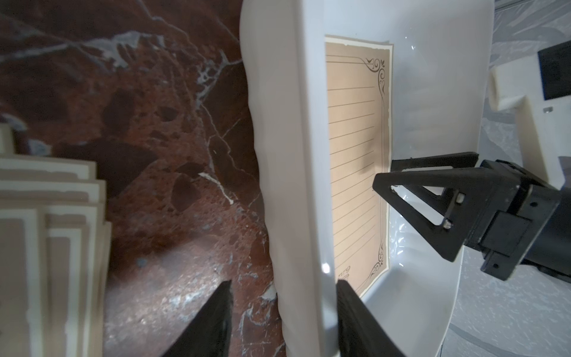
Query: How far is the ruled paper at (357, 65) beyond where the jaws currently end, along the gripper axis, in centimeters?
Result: ~13.9 centimeters
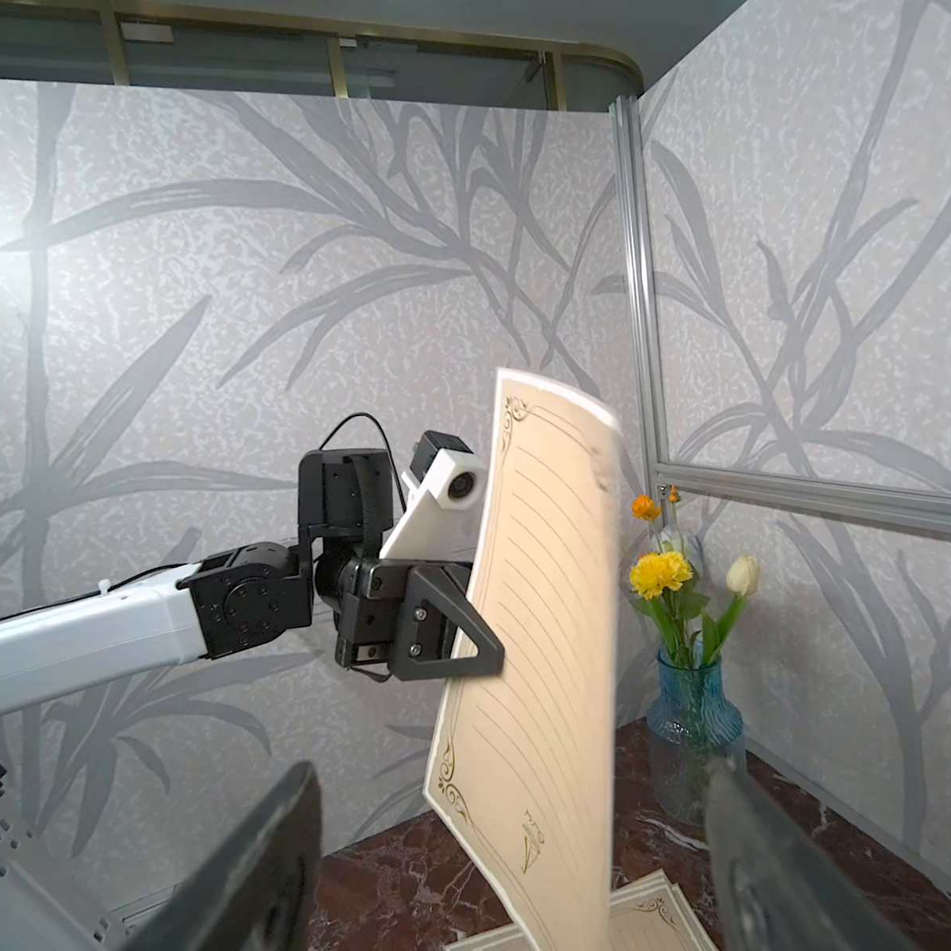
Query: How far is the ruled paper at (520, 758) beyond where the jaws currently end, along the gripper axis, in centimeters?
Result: ~12.9 centimeters
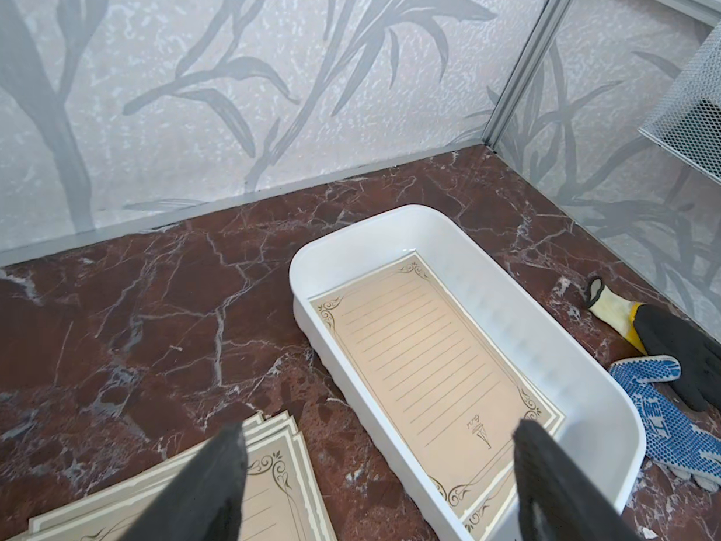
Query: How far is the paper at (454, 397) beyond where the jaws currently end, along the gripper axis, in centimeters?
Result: ~23.9 centimeters
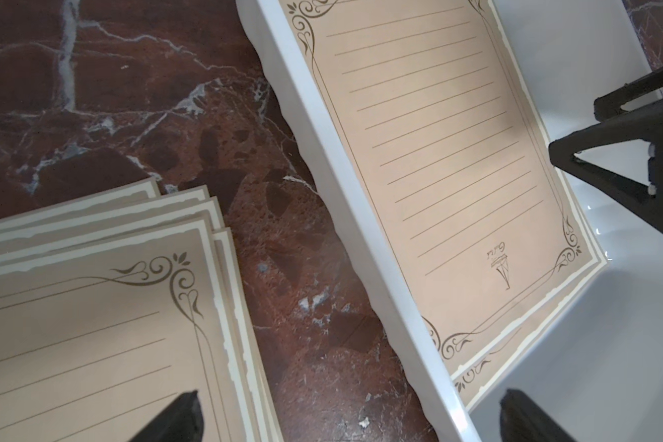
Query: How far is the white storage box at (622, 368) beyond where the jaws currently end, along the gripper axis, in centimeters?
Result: ~10.3 centimeters
